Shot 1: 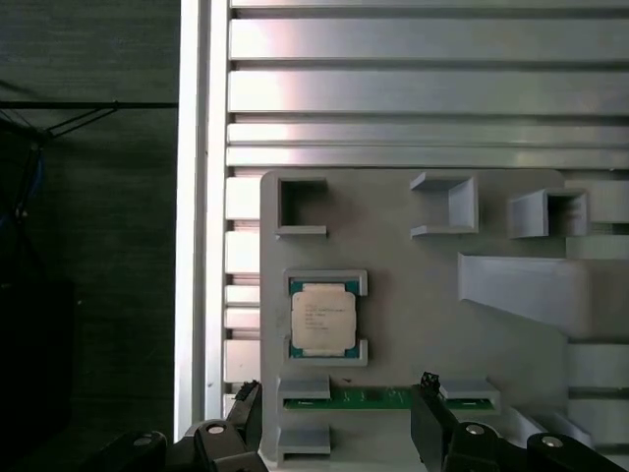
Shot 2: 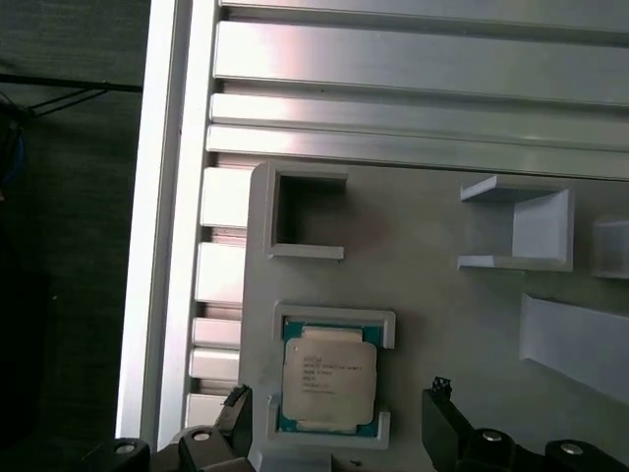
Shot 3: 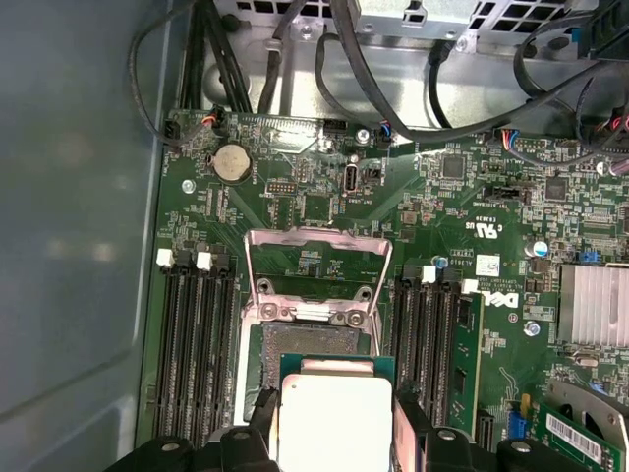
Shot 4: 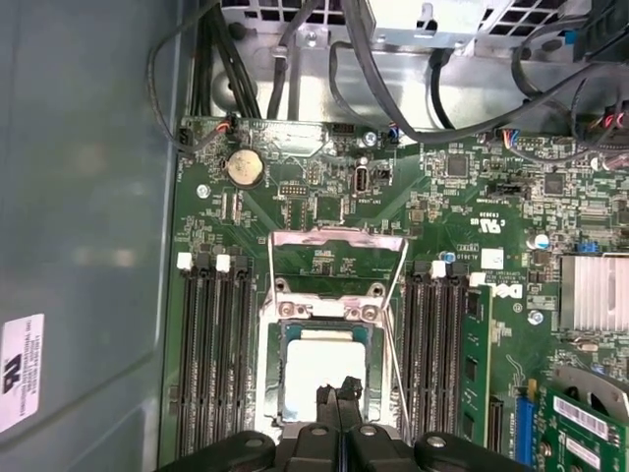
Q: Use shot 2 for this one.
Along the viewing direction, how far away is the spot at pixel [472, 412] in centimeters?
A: About 19.5cm
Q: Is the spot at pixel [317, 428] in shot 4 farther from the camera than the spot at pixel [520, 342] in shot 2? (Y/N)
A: N
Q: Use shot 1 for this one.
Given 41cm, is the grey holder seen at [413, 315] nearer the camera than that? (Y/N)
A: Y
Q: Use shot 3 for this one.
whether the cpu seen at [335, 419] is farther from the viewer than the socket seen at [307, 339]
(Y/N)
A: N
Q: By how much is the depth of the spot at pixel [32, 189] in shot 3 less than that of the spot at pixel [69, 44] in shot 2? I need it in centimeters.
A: 96.7cm
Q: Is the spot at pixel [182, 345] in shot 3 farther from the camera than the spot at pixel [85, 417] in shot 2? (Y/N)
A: N
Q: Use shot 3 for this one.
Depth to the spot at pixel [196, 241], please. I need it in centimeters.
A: About 21.6cm
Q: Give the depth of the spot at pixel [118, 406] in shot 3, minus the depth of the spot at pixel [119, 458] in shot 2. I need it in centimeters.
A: 10.4cm
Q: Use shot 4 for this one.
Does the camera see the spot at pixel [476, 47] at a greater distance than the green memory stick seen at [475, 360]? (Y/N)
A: Y
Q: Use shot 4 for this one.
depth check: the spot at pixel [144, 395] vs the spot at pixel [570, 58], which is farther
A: The spot at pixel [570, 58]
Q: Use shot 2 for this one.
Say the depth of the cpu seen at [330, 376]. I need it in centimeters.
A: About 18.1cm
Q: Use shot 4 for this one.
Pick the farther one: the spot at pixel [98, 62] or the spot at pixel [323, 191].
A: The spot at pixel [323, 191]
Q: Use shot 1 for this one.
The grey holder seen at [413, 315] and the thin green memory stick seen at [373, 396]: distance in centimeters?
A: About 6.2cm
